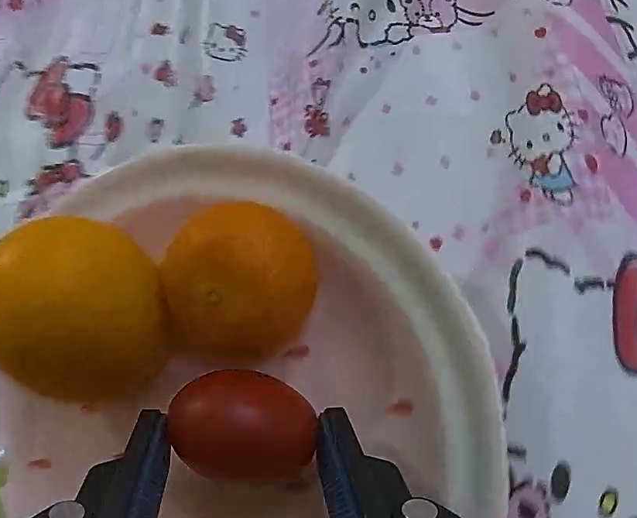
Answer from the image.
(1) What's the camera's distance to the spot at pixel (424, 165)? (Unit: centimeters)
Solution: Maybe 14.6 cm.
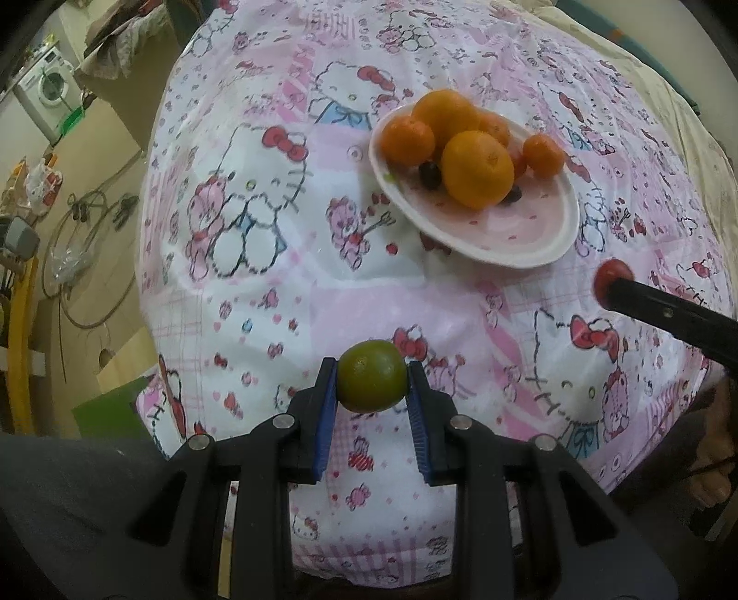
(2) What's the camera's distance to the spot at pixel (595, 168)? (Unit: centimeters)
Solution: Maybe 25.0 cm.
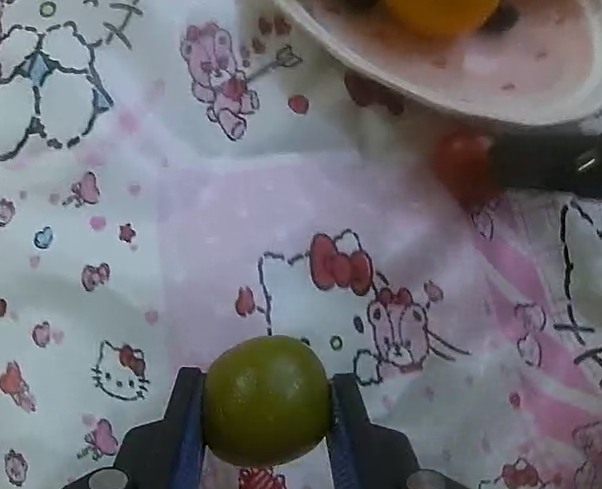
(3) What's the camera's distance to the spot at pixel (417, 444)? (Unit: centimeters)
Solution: Maybe 15.3 cm.
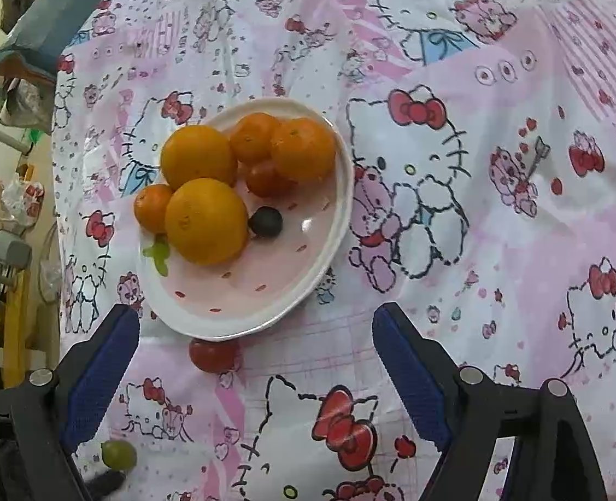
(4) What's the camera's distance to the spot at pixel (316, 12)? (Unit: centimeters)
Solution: Maybe 28.5 cm.
